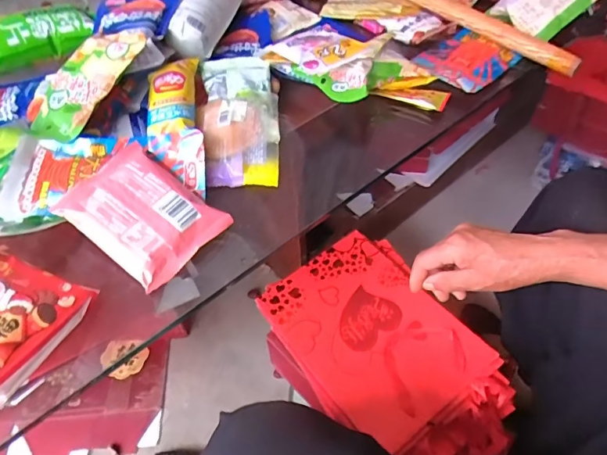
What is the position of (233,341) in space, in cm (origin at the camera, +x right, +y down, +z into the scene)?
(-13.9, 22.6, 88.7)

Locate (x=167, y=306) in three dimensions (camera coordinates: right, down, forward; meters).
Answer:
(-0.216, 0.125, 0.709)

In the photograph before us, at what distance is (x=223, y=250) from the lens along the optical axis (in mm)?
1007

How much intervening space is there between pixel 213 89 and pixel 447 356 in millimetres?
437

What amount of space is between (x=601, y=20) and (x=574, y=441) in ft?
1.769

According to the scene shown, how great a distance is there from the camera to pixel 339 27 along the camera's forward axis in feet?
2.281

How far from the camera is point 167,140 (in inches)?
18.87

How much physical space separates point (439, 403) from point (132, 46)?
0.527 metres

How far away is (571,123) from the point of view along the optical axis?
3.018ft

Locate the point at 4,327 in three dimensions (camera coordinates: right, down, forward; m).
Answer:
(-0.232, 0.078, 0.347)

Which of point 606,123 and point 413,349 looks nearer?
point 413,349

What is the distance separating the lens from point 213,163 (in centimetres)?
49.5

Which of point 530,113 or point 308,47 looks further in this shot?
point 530,113

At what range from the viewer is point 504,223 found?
1189 mm

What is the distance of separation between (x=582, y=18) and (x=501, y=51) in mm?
107

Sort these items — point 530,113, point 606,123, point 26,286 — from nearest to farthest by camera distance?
point 26,286 → point 606,123 → point 530,113

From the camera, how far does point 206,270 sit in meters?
1.009

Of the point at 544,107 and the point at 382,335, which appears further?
the point at 544,107

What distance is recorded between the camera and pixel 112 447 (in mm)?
759

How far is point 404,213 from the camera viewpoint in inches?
38.01

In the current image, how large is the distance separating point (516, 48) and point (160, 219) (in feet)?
1.670

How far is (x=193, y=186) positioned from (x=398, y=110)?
0.281 meters

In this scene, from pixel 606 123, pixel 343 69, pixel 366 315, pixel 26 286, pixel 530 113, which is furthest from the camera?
pixel 530 113
